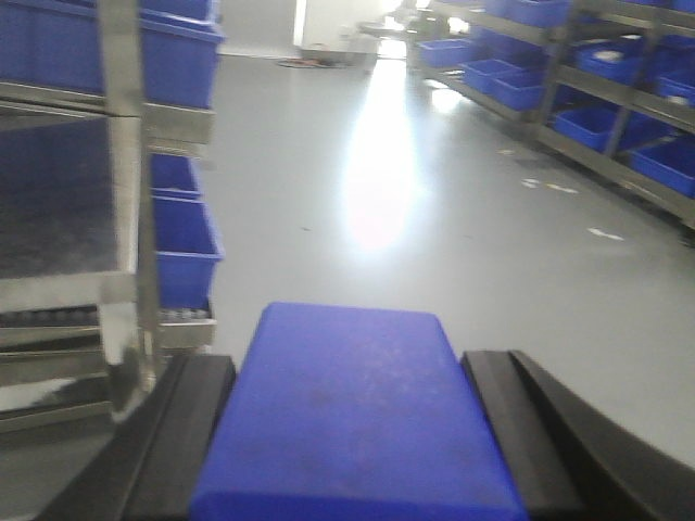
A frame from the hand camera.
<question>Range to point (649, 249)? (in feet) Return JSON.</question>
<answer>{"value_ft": 9}</answer>
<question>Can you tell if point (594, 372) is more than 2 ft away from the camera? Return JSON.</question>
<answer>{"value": true}</answer>
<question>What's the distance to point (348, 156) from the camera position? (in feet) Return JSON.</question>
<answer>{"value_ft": 11}</answer>
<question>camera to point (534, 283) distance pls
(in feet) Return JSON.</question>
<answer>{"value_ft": 7}</answer>
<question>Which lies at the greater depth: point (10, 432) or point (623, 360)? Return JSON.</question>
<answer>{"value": "point (623, 360)"}</answer>
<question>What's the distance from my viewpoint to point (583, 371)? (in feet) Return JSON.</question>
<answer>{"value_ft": 6}</answer>
